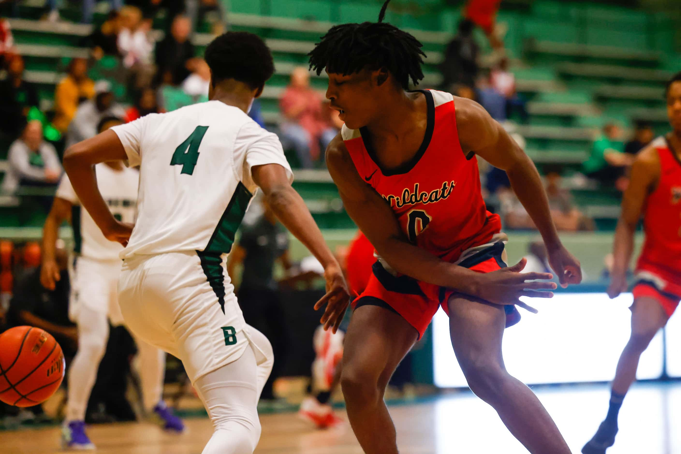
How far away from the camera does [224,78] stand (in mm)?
6809

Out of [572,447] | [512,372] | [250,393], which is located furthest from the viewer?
[512,372]

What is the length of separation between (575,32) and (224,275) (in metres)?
28.6

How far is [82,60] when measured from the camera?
794 inches

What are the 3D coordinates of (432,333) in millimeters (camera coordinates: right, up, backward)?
(1026, -1181, -16812)

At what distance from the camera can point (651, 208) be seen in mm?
9773

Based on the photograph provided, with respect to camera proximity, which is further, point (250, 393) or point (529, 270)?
point (529, 270)

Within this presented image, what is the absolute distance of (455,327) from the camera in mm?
5820

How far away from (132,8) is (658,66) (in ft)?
51.0

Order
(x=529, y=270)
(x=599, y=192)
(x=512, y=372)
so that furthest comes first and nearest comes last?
(x=599, y=192)
(x=529, y=270)
(x=512, y=372)

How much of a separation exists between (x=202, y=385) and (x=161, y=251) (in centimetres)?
59

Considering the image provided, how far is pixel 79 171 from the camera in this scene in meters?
6.44

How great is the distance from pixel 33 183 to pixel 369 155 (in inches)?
494

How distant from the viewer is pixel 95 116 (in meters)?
18.0

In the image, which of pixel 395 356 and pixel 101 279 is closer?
pixel 395 356

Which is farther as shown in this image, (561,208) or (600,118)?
(600,118)

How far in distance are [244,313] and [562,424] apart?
173 inches

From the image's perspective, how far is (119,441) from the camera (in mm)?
11695

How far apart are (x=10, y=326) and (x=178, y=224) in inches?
317

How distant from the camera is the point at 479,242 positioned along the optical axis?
21.0 ft

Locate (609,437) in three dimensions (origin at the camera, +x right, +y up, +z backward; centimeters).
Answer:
(160, -125, -897)

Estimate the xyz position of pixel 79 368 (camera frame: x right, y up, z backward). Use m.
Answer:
(-1.89, -1.03, -10.93)

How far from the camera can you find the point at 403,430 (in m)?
11.9
